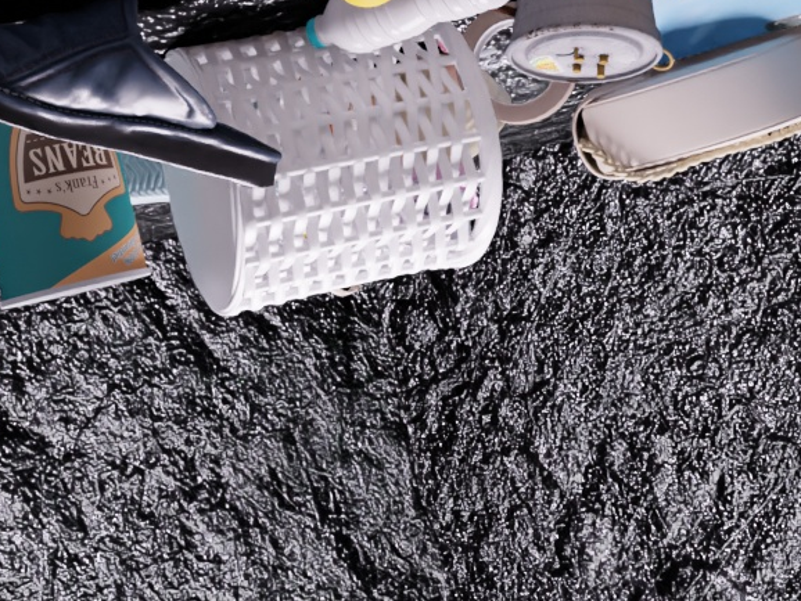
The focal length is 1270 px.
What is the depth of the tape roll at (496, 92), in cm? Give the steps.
Endpoints: (469, 22), (547, 118)
Real span ≈ 9.7 cm
Span in pixels = sqrt((547 - 469)^2 + (118 - 22)^2) = 124 px
Distance = focal length * real span / span in pixels = 1270 * 9.7 / 124 = 99.3 cm
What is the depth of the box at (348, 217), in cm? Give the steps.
Endpoints: (236, 226), (500, 208)
Real span ≈ 21.7 cm
Span in pixels = sqrt((500 - 236)^2 + (226 - 208)^2) = 265 px
Distance = focal length * real span / span in pixels = 1270 * 21.7 / 265 = 104.0 cm
